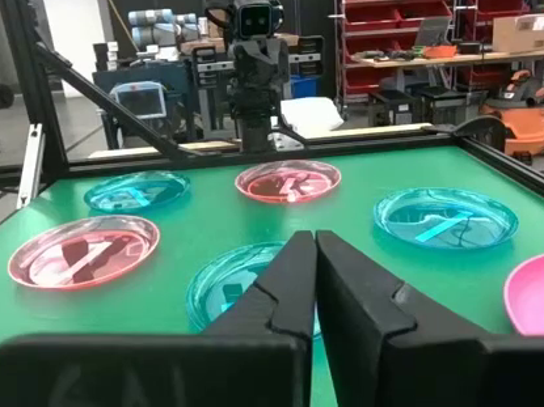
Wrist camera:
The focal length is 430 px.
Do I correct left or right to get aligned with the translucent cyan plate at (439, 217)?
Answer:
Right
The translucent cyan plate at (439, 217) — how far ahead of the fingertips along the approach axis? Roughly is fine.
Answer:
36 centimetres
